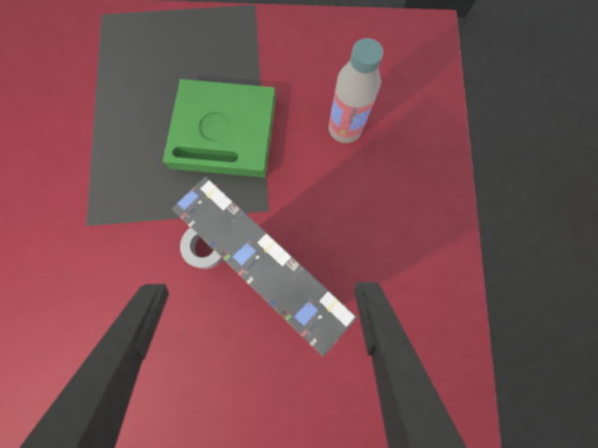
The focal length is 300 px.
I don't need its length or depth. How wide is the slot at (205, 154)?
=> 0.6 in
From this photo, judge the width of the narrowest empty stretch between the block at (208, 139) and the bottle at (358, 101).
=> 3.2 in
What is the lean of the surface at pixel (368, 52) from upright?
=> 90°
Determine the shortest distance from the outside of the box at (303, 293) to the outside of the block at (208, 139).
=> 3.1 in
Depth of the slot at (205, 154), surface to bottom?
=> 0.7 in
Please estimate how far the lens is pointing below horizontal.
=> 77°
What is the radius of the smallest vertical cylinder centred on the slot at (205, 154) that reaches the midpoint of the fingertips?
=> 8.1 in
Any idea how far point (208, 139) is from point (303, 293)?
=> 11.6 in
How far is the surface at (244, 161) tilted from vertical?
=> 90°
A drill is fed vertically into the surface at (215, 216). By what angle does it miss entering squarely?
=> 0°
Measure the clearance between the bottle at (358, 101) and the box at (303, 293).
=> 7.0 in
